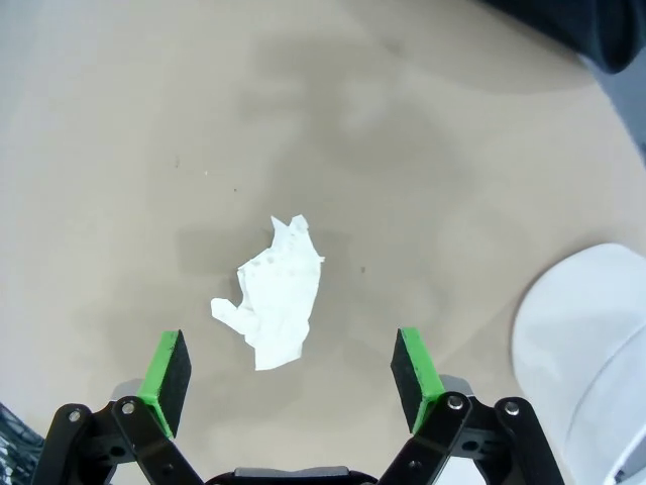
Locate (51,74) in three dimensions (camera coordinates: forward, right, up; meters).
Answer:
(0.168, -0.173, 0.113)

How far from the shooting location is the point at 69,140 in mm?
185

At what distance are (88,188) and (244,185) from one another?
10.5 centimetres

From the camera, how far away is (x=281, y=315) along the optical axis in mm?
229

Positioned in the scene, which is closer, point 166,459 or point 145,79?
point 166,459

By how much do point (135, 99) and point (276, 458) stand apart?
0.968 feet

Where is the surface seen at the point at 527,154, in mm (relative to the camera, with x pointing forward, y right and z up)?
(194, 125, 59)

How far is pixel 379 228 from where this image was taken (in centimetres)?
21.0

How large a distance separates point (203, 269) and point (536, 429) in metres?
0.195

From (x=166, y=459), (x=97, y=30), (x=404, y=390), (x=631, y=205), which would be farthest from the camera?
(x=631, y=205)

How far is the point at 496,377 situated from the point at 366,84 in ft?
0.758

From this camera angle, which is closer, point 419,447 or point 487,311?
point 419,447

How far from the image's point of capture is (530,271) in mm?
222

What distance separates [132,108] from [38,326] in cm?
20.0

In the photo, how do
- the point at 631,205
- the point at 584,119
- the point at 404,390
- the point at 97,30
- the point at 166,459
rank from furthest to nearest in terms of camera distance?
the point at 631,205, the point at 584,119, the point at 97,30, the point at 404,390, the point at 166,459

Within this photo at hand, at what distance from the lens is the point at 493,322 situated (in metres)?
0.236

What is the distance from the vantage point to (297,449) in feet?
0.918

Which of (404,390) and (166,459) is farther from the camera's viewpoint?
(404,390)

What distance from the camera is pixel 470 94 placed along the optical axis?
0.182 m

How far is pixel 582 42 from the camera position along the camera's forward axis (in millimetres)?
135

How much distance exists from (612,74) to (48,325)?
44.4 centimetres

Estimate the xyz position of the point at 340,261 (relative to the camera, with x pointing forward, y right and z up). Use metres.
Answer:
(0.217, 0.011, -0.005)

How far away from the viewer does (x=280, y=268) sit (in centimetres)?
21.6
